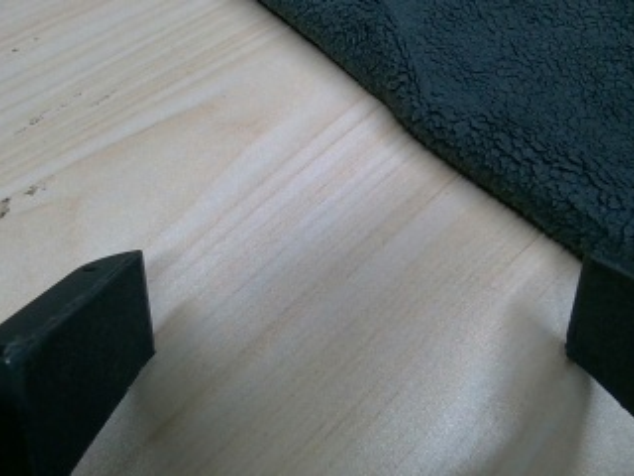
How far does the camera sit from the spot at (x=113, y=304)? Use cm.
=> Around 7.3 cm.
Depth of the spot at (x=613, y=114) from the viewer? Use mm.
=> About 118 mm from the camera.
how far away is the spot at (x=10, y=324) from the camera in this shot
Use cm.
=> Close to 6.1 cm.
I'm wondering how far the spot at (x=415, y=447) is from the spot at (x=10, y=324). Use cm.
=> Estimated: 7.5 cm.
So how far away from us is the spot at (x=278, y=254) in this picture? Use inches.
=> I'd estimate 4.2 in.
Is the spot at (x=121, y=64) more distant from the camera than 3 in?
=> yes
